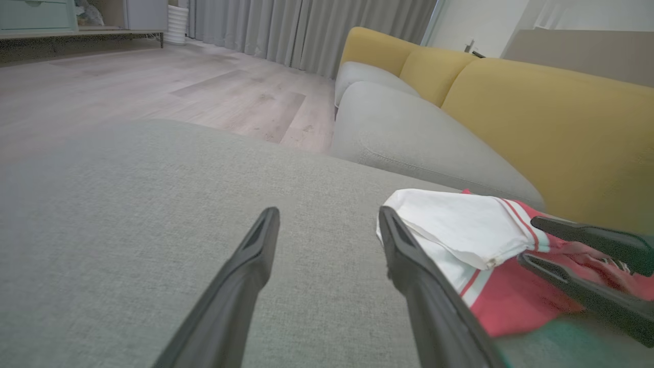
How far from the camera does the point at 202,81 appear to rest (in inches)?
69.03

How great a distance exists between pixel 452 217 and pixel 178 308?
0.806ft

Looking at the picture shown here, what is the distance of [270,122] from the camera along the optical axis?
1.460 m

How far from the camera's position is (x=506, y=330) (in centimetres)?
18.4

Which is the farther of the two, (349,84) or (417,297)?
(349,84)

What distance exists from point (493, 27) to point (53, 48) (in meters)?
2.946

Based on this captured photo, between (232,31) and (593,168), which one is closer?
(593,168)

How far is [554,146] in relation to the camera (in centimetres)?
73.3

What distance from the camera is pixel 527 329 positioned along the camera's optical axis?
0.631 feet

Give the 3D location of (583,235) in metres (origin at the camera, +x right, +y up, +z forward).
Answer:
(0.194, -0.031, 0.181)

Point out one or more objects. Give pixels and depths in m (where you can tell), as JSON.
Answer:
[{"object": "grey sofa seat", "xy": [409, 138], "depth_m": 0.666}, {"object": "low cabinet", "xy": [36, 18]}]

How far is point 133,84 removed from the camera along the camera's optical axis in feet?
4.546

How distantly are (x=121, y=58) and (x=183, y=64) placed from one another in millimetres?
427

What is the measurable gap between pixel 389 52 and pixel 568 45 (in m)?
1.588

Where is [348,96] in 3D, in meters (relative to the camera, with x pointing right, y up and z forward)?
(0.102, 0.474, 1.191)

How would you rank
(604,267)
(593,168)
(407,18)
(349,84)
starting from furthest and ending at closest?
1. (407,18)
2. (349,84)
3. (593,168)
4. (604,267)

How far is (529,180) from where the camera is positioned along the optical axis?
30.96 inches

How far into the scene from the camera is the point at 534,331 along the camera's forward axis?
202mm
